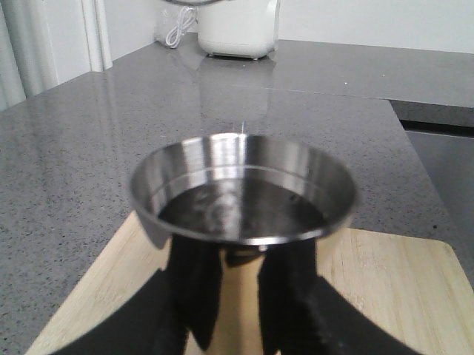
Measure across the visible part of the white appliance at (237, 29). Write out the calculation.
Actual size: about 20.3 cm
Edges: (198, 29), (277, 29)
Size in the image = 277 - 198 = 79 px
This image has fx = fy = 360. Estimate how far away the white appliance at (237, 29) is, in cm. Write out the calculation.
Distance = focal length * actual size / size in the image = 360 * 20.3 / 79 = 92.5 cm
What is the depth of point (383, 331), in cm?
7.0
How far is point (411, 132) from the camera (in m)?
0.754
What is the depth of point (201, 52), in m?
1.014
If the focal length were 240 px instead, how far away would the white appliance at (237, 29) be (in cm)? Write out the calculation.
Distance = focal length * actual size / size in the image = 240 * 20.3 / 79 = 61.7 cm
